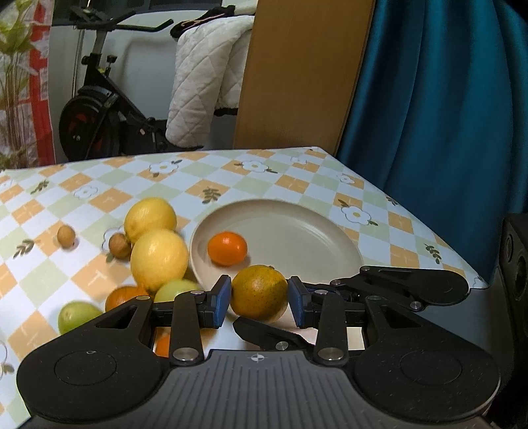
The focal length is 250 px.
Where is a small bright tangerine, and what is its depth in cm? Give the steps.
Position in the image: (226, 247)
Endpoints: (208, 254), (246, 242)
Apparent size = sqrt((246 - 208)^2 + (254 - 242)^2) = 40 px
Physical size: about 4.1 cm
Depth = focal length * physical size / apparent size = 250 * 4.1 / 40 = 25.6 cm
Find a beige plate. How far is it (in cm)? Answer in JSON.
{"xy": [288, 237], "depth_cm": 31.8}
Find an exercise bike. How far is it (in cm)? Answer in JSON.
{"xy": [98, 124], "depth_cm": 94.7}
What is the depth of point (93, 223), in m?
0.281
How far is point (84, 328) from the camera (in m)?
0.061
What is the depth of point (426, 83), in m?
0.412
